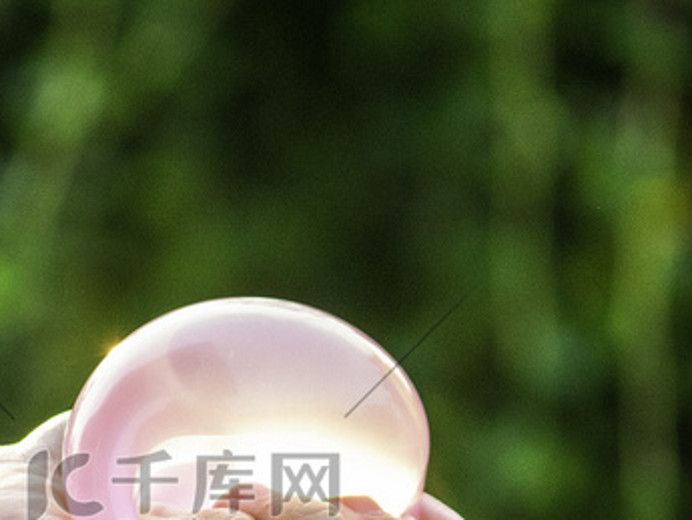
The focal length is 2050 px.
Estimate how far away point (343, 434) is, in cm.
35.8
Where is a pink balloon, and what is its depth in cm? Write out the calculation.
Pixel: (233, 430)
Edge pixels: (65, 482), (406, 374)
Size in the image = sqrt((406 - 65)^2 + (482 - 374)^2) = 358 px
Actual size: about 6.3 cm
Depth = focal length * actual size / size in the image = 2050 * 6.3 / 358 = 36.1 cm
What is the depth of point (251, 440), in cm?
35.5
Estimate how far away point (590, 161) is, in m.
0.477
